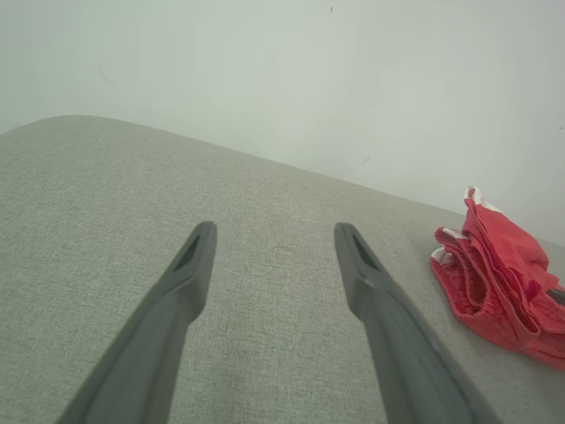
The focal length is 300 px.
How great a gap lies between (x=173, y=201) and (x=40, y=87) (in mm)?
543

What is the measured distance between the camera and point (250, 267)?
0.251 metres

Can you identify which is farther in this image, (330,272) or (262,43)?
(262,43)

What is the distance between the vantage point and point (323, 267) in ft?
0.911

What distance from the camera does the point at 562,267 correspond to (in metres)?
0.464

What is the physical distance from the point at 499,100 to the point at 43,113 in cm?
97.1

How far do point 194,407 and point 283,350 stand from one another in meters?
0.068

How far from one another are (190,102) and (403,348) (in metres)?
0.641

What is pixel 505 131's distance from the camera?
666 mm

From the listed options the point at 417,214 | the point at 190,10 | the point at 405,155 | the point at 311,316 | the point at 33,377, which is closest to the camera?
the point at 33,377

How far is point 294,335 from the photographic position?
21.5 cm

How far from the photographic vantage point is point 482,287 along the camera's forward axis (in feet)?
0.886

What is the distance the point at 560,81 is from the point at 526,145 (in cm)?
13.8

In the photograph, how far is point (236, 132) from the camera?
0.644 m

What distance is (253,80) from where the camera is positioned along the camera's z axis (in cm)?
59.6

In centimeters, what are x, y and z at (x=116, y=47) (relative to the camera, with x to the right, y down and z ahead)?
(-32.1, -31.9, 55.2)

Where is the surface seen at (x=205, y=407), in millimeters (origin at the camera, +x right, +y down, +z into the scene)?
(-45, 114, 163)

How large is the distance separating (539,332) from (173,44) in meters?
0.669

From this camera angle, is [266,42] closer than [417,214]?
No

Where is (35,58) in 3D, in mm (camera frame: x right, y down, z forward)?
(-493, -308, 549)

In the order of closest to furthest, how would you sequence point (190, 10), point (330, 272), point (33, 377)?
point (33, 377) < point (330, 272) < point (190, 10)

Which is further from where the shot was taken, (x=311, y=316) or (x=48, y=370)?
(x=311, y=316)

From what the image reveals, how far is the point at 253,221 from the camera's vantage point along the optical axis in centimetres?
30.5
